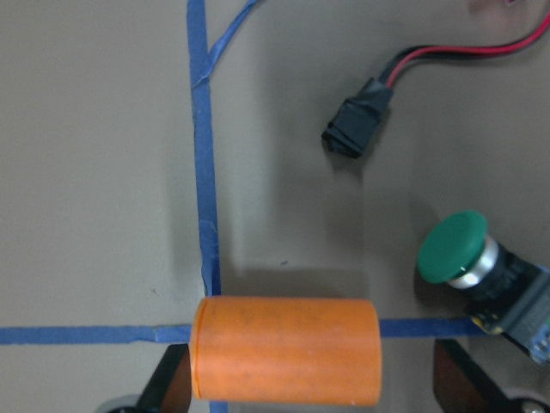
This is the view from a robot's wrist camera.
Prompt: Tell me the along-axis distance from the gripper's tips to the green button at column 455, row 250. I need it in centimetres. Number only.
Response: 1.8

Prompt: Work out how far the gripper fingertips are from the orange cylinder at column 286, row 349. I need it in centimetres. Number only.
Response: 0.9

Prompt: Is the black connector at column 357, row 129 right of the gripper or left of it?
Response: right

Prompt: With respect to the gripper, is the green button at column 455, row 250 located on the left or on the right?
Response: right

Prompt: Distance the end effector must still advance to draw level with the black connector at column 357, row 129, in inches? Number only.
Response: 1.5

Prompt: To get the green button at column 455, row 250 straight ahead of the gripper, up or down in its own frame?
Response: up

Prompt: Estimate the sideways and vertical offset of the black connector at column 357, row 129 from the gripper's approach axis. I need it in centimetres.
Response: 2.5 right and 9.1 up

